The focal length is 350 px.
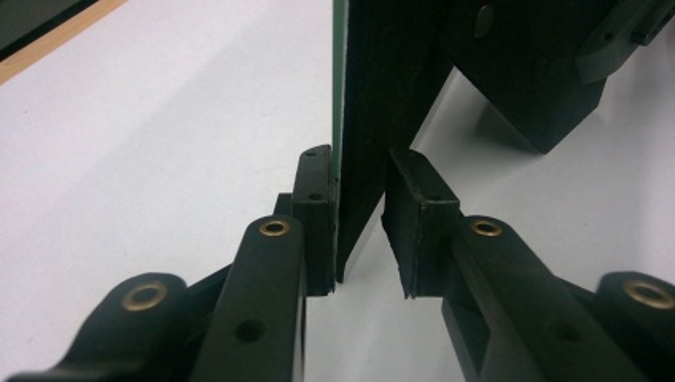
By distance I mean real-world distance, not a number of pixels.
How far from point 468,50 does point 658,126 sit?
128 millimetres

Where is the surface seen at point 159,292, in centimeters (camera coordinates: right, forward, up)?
(-3.2, 6.2, -1.8)

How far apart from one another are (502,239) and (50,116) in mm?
302

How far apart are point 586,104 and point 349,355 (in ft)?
0.515

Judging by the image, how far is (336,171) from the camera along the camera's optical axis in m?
0.097

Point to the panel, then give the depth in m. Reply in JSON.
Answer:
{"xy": [382, 78], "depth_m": 0.093}

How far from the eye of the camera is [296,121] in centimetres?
21.0

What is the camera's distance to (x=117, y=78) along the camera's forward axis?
0.863 ft

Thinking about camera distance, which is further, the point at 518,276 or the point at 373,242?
the point at 373,242

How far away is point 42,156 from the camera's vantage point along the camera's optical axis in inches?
8.69

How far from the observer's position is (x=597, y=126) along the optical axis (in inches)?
7.05

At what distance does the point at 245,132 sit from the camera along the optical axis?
0.688ft

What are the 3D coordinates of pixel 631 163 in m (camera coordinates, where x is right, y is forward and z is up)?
(0.141, 0.164, 0.013)

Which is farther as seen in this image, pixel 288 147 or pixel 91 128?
pixel 91 128

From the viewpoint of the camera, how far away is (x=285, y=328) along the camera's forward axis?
5.3 cm

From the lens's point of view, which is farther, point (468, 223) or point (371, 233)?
point (371, 233)

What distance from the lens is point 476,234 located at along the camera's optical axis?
0.074 m

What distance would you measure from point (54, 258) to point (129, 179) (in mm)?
54
